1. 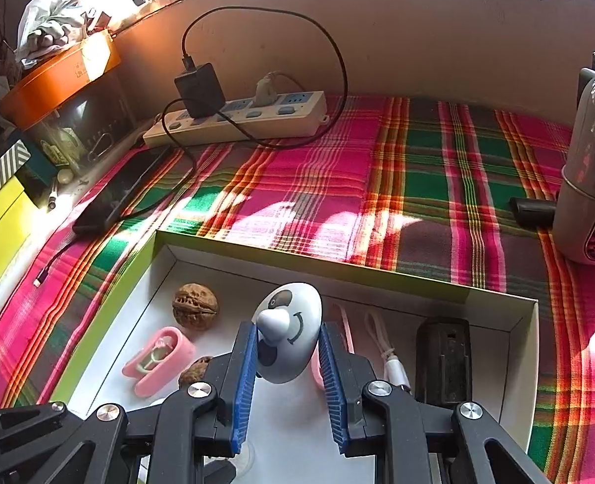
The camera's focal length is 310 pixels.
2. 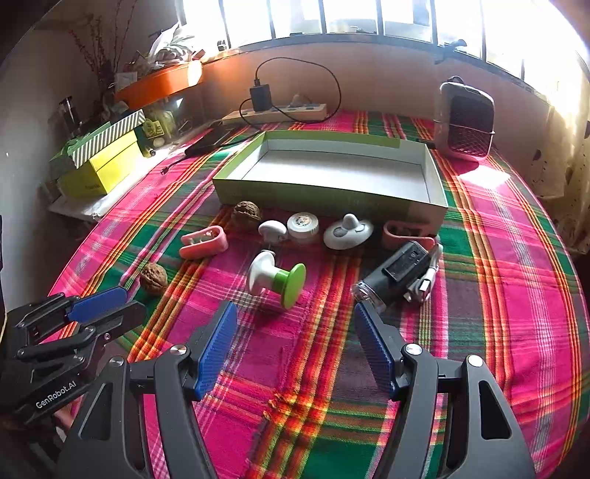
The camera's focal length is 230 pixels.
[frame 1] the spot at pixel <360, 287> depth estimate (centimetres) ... 15.7
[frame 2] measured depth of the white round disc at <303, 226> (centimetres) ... 18.8
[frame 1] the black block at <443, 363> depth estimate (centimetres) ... 11.6
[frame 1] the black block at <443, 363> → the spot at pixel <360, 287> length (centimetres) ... 6.0
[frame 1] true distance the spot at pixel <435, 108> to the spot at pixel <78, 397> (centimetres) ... 44.4
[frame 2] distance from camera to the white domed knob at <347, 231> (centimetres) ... 17.5
